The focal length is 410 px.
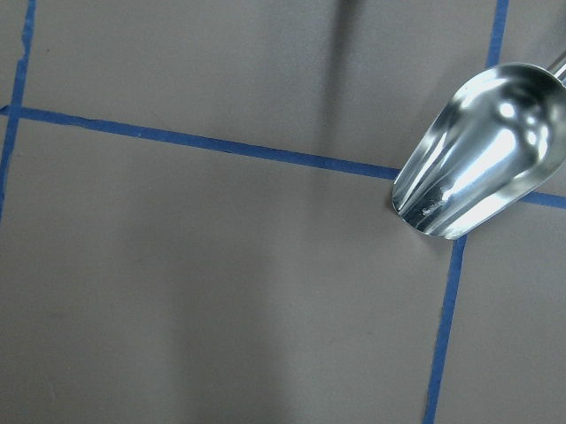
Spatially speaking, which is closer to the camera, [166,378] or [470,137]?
[470,137]

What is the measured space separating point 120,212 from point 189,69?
13.8 cm

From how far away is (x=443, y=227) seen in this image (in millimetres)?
334

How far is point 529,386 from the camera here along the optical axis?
0.349 m

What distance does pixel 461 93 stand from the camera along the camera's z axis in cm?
31.0

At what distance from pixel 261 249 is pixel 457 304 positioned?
17.4 cm

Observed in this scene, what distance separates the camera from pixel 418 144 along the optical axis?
0.322 m

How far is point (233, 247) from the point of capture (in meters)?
0.356

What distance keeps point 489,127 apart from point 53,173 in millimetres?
368

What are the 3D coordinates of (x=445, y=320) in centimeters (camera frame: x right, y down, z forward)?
(13.9, 9.3, 35.1)

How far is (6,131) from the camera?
0.361 metres

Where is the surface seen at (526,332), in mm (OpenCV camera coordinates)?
(208, 103, 348)

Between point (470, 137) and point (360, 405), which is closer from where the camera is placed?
point (470, 137)

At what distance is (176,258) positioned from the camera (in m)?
0.358

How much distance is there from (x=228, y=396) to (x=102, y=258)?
16.3 centimetres

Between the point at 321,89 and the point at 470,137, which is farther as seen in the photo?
the point at 321,89

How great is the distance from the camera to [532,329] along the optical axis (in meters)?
0.348

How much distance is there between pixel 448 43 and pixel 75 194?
348mm

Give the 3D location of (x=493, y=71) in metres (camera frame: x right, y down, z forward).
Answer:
(0.158, -0.105, 0.305)

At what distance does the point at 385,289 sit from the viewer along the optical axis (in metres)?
0.352

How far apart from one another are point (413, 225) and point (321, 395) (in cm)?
16.6
